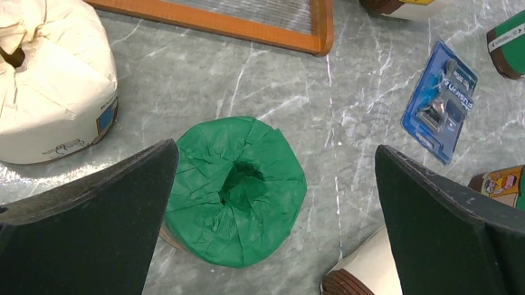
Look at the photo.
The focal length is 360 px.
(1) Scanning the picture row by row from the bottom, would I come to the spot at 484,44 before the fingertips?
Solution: no
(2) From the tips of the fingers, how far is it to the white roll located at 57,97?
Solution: 6.5 inches
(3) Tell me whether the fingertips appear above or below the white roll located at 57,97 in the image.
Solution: below
